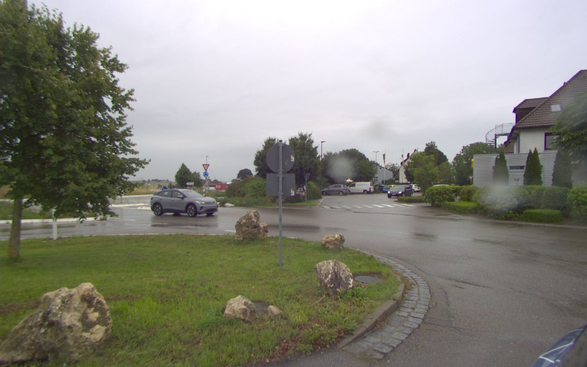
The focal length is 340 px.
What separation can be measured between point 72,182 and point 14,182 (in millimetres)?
1030

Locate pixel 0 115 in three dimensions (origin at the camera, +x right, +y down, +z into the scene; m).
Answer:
(-5.67, -1.27, 6.36)

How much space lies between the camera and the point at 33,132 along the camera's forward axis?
23.7 ft

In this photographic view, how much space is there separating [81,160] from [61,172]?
2.17ft

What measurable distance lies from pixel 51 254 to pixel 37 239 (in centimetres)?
496

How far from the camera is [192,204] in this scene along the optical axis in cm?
1986

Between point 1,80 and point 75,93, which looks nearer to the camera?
point 1,80

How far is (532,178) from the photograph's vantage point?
2697 cm

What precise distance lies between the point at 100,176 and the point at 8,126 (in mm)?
1952

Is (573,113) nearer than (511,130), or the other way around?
(573,113)

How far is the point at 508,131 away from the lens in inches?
1509

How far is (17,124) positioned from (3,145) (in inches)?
29.3

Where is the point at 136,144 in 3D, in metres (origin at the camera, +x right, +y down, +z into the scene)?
(-4.04, -0.96, 8.63)

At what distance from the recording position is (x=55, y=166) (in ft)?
22.8

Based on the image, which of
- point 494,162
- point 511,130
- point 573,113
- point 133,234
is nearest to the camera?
point 133,234

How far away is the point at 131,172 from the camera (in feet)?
28.3

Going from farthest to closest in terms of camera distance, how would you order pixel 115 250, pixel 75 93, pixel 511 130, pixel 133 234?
pixel 511 130 > pixel 133 234 > pixel 115 250 > pixel 75 93

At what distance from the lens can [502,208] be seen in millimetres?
18266

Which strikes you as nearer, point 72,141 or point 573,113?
point 72,141

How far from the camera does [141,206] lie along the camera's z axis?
25223 mm

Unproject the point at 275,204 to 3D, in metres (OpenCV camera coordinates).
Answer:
(-1.54, 1.69, 28.52)

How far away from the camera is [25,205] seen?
7133 millimetres

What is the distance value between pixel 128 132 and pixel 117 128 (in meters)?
0.49
